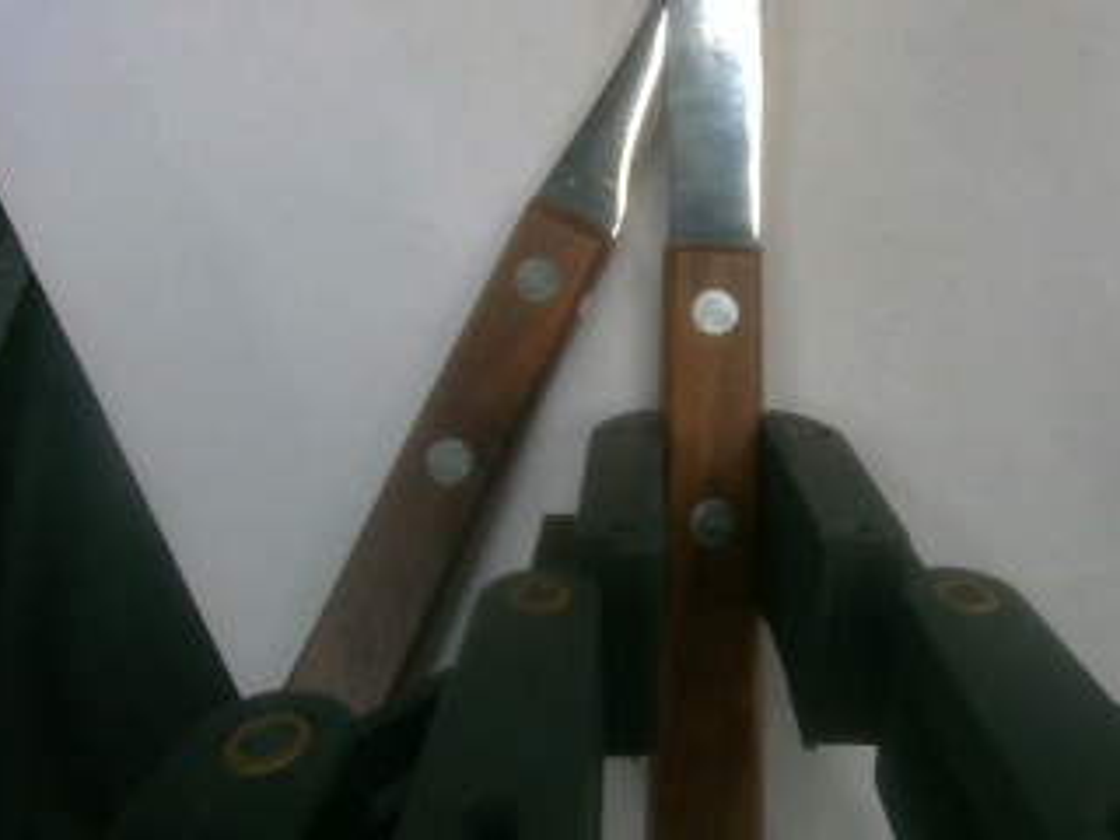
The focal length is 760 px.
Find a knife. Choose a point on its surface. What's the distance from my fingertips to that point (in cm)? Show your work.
Where the fingertips would meet: pixel (703, 464), depth ≈ 11.2 cm
Knife: pixel (708, 400), depth ≈ 8.7 cm
Ahead = object depth − fingertip depth = 8.7 − 11.2 = -2.5 cm
Right of the fingertips ≈ -0.1 cm
Down from the fingertips ≈ -0.9 cm
Distance = √(ahead² + right² + down²) = √((-2.5)² + (-0.1)² + (-0.9)²) = 2.7 cm
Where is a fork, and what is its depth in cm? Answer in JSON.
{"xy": [481, 421], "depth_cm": 10.4}
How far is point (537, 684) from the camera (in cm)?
5.5
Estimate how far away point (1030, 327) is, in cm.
11.4
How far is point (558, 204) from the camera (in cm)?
10.7
